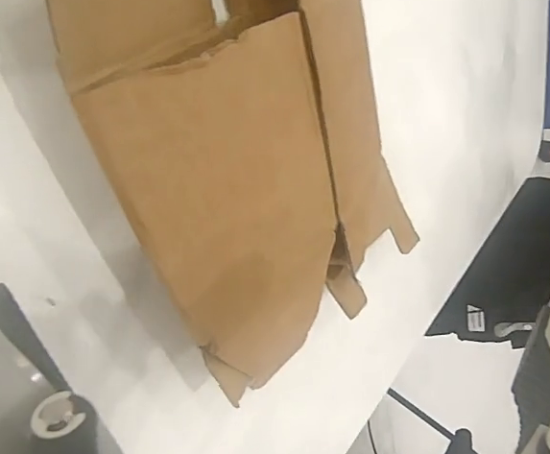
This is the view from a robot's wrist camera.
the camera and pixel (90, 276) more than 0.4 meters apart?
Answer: No
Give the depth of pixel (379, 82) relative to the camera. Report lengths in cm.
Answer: 25.4 centimeters
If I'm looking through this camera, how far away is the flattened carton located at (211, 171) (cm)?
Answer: 14.4 centimeters
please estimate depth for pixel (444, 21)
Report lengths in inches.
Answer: 12.0 inches
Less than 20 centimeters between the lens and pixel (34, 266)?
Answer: Yes
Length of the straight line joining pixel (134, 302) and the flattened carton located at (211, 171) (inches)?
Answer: 2.0 inches
